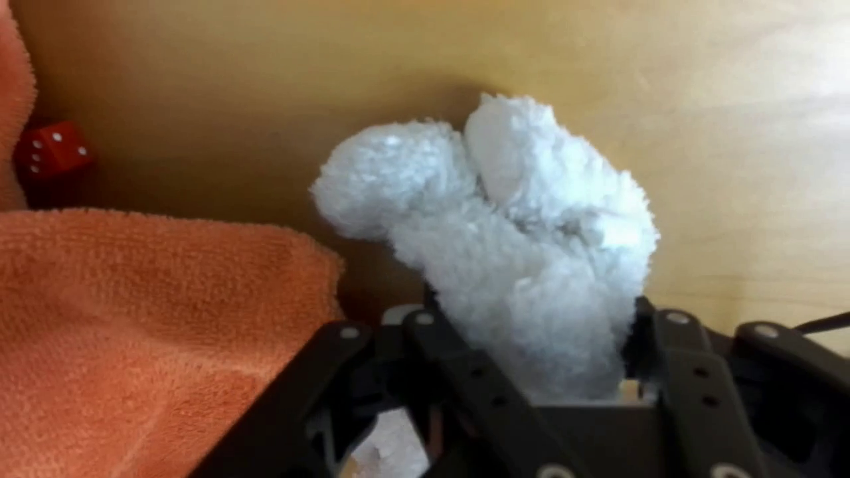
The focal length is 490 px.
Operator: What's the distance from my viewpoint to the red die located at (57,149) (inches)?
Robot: about 6.6 inches
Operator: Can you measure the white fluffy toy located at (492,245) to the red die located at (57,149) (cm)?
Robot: about 15.3 centimeters
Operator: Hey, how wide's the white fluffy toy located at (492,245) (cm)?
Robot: about 6.3 centimeters
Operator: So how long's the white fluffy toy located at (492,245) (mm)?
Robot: about 89 millimeters
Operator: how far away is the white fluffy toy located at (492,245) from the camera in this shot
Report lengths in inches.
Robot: about 5.2 inches
